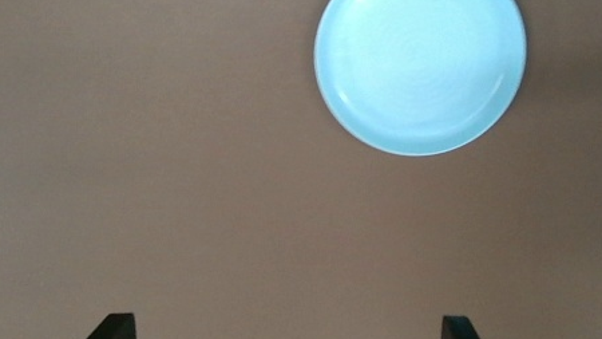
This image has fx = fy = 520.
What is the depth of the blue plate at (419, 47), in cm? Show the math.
Actual span ≈ 18.7 cm
Opposite edges: (315, 52), (525, 52)
Apparent span = 525 - 315 = 210 px
Depth = focal length · actual span / apparent span = 520 · 18.7 / 210 = 46.3 cm
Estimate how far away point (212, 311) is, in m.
0.62
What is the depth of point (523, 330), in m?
0.56
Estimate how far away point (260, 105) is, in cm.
52.8
